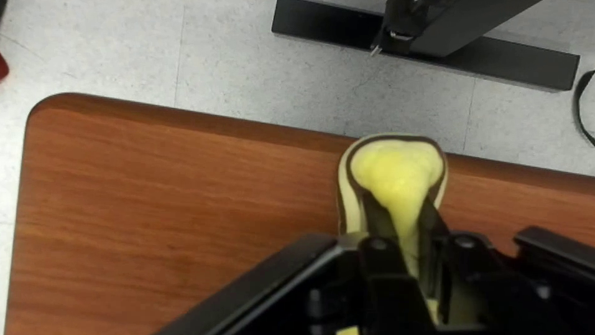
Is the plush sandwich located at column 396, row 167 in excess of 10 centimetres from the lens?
Yes
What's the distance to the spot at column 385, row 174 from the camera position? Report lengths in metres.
0.176 metres
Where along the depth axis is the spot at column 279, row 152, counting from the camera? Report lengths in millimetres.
205 millimetres
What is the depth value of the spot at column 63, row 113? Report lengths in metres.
0.210 metres
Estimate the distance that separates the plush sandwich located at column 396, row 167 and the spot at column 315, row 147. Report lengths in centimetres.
4.3 centimetres
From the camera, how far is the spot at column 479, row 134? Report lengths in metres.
0.913 metres
